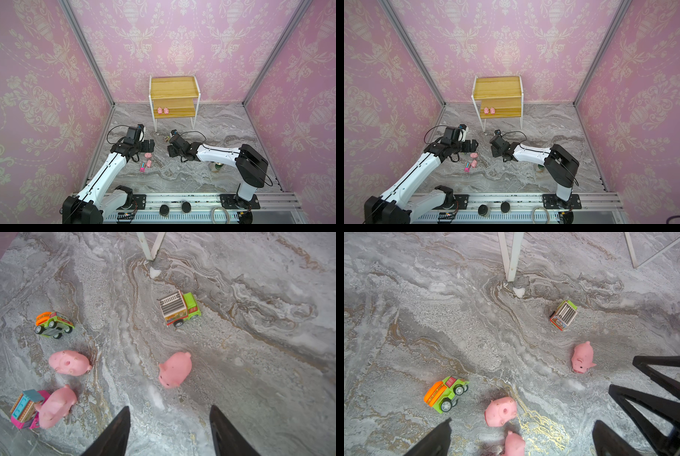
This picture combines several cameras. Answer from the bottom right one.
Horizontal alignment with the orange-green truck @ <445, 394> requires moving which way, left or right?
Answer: left
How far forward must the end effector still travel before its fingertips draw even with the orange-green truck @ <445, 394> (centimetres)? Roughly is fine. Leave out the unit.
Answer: 8
